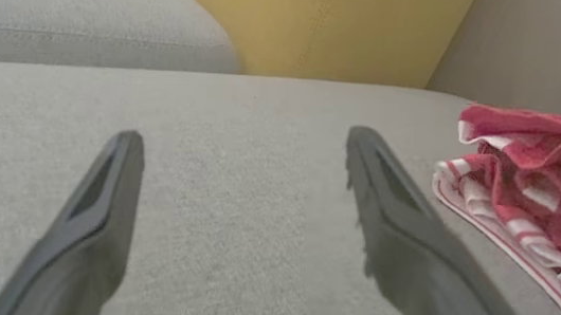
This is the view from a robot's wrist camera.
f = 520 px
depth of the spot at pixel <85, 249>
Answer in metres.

Looks like 0.08 m.

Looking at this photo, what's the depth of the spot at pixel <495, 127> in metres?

Estimated at 0.33 m.

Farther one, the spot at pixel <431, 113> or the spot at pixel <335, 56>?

The spot at pixel <335, 56> is more distant.

